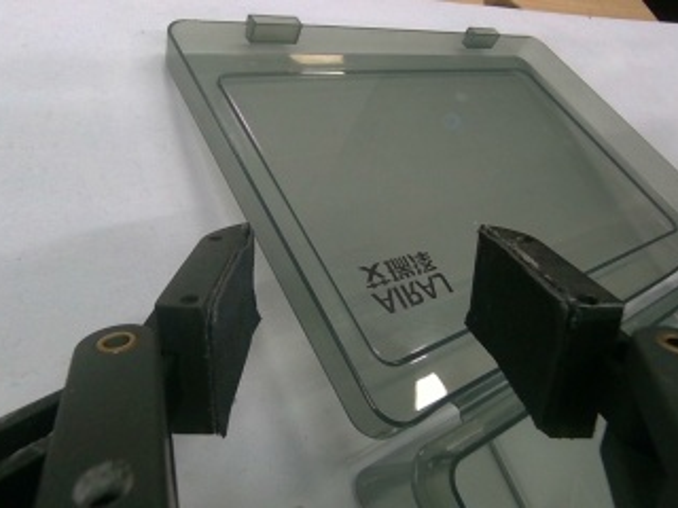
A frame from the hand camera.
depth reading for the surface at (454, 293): 153 millimetres
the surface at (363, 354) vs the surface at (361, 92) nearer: the surface at (363, 354)
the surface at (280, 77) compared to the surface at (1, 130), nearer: the surface at (1, 130)
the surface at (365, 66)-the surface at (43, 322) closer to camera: the surface at (43, 322)
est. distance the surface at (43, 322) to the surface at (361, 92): 138 millimetres
